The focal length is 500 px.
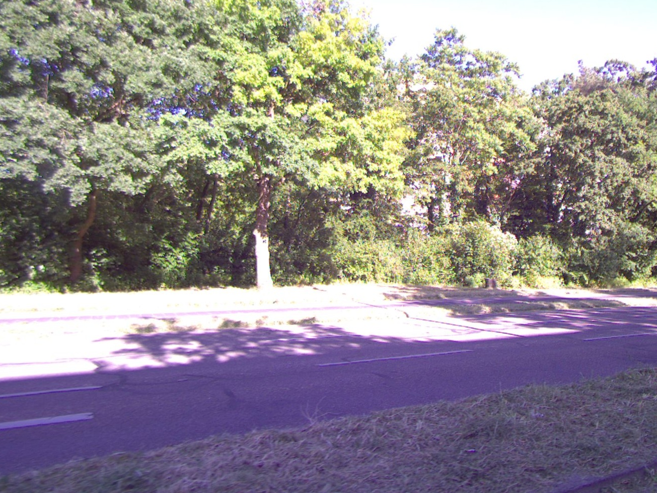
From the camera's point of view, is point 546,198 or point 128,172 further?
point 546,198

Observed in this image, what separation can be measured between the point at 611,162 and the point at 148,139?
80.4 ft

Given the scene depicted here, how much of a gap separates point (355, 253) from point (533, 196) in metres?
16.0

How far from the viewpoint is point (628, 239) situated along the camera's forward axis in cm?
3047

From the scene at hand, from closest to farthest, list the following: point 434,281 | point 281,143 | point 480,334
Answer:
point 480,334
point 281,143
point 434,281

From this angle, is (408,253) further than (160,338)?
Yes

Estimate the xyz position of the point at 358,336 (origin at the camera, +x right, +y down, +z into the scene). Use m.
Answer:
(0.65, 1.78, 10.18)

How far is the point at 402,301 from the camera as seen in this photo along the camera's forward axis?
17.2m

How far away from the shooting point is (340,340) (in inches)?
377

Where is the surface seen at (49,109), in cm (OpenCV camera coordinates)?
(-775, -370, 1499)

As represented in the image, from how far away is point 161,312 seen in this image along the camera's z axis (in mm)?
14067

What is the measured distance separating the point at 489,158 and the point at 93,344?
32283 millimetres

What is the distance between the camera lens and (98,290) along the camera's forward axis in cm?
1849

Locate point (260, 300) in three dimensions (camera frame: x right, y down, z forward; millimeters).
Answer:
(-2282, 1783, 17325)

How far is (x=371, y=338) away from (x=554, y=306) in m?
9.82

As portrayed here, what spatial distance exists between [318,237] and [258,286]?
33.1 ft

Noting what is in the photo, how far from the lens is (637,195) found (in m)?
27.6

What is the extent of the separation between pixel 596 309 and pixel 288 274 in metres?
15.7

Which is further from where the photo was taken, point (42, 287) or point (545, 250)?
point (545, 250)

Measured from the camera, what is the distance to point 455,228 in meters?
30.6

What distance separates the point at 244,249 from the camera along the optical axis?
28.6 meters

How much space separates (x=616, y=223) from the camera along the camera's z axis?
2799 cm

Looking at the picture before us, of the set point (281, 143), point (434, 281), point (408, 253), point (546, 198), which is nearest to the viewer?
point (281, 143)
